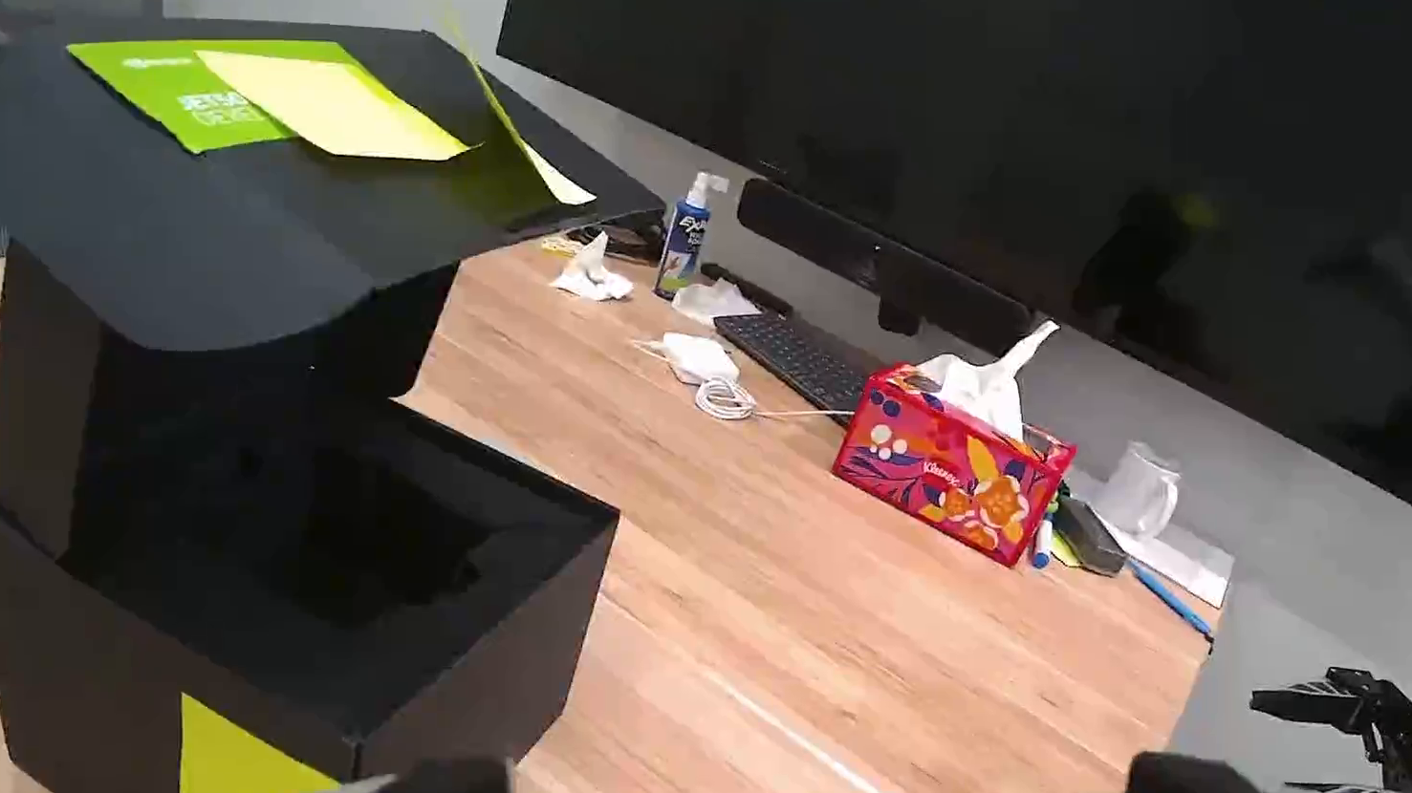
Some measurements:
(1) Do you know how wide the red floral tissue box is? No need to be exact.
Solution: Approx. 5 inches
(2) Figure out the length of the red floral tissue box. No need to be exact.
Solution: Approx. 9 inches
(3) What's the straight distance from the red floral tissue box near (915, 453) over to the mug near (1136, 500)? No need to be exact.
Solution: Approx. 14 inches
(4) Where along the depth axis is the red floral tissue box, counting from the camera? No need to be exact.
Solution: Approx. 39 inches
